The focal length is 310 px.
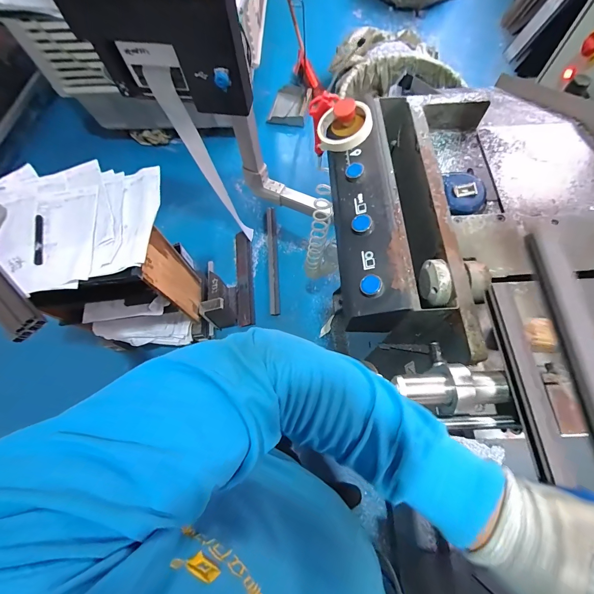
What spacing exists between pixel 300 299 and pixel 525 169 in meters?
1.098

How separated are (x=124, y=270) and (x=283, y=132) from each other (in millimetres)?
1750

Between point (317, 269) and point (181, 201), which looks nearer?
point (317, 269)

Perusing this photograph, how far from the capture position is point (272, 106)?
2190mm

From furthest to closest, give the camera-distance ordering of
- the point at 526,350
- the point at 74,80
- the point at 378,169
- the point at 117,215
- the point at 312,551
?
the point at 74,80
the point at 117,215
the point at 378,169
the point at 526,350
the point at 312,551

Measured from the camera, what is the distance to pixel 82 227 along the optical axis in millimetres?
820

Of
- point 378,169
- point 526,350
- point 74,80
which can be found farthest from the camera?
point 74,80

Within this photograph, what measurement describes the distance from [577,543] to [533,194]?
1.834 feet

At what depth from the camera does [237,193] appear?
189.7 cm

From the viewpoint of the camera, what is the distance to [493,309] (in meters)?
0.383

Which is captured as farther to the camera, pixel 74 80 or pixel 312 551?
pixel 74 80

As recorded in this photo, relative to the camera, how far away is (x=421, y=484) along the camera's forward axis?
235 millimetres

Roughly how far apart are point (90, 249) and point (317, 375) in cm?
78.8

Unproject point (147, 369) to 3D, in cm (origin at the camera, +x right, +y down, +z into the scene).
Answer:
(-11.7, 5.6, 24.2)

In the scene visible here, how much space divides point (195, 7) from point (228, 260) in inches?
48.82

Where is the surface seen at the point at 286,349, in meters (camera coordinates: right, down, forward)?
(-0.009, 0.047, 0.278)

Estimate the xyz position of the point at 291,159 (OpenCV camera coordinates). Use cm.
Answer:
(-3.8, -88.7, 199.8)

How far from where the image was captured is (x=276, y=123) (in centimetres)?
211.9

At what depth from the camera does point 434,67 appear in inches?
52.13

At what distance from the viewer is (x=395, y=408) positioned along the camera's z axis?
0.825 feet

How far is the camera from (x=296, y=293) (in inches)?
62.66

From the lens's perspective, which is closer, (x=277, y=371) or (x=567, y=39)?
(x=277, y=371)

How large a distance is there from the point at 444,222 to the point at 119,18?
865 mm
